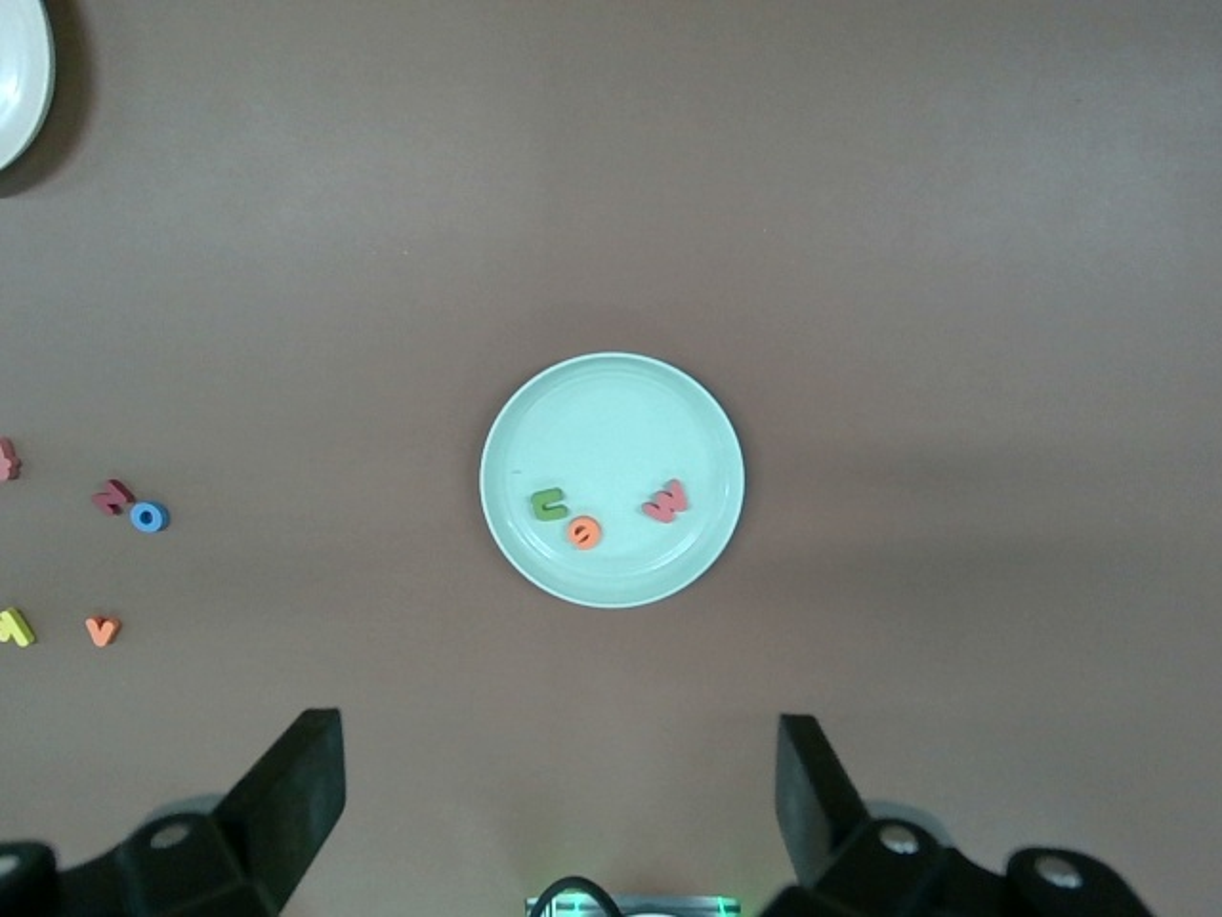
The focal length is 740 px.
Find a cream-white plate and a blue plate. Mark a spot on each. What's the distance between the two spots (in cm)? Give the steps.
Cream-white plate: pixel (31, 39), depth: about 49.8 cm
Blue plate: pixel (604, 428), depth: about 56.7 cm
Difference across the image: about 46.7 cm
Depth difference = 56.7 - 49.8 = 6.9 cm
Distance = sqrt(difference across the image^2 + depth difference^2) = sqrt(46.7^2 + 6.9^2) = 47.2 cm
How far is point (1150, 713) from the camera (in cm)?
62.5
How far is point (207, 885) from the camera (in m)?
0.096
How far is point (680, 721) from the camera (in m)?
0.634
